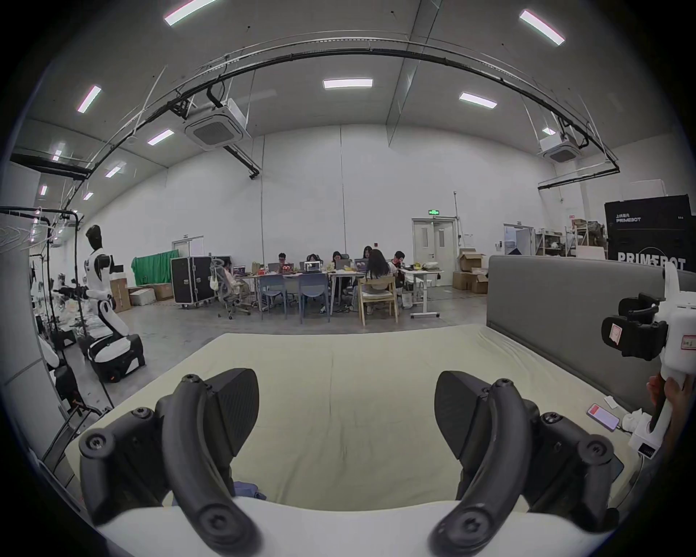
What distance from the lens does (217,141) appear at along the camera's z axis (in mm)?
2694

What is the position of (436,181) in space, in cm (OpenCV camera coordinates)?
(286.2, -320.5, 584.0)

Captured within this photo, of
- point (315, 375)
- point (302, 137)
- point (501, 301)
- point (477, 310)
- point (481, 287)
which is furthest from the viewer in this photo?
point (302, 137)

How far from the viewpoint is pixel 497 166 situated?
18.763 feet

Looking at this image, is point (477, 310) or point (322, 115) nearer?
point (477, 310)

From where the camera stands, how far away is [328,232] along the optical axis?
19.739 feet

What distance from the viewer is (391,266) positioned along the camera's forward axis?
3024mm

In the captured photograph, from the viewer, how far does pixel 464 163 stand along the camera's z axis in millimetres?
5745

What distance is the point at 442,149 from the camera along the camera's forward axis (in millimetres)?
5691

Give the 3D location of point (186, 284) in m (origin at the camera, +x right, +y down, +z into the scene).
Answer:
(-3.954, 0.112, 4.052)

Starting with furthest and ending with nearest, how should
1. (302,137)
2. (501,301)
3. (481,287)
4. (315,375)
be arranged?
(302,137), (481,287), (501,301), (315,375)

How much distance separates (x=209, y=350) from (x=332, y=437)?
1007mm

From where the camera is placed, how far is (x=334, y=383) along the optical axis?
801 millimetres

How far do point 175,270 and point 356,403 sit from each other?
552.1 centimetres

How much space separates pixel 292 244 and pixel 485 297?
18.185ft

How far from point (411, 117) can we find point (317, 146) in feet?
10.545

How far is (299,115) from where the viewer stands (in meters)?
4.888

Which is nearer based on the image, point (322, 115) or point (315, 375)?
point (315, 375)

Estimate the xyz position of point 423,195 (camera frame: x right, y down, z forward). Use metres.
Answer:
(2.376, -2.663, 5.897)

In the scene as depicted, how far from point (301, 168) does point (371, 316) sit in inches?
199.41

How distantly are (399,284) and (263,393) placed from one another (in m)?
3.901

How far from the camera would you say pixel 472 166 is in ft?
18.865

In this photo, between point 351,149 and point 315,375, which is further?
point 351,149
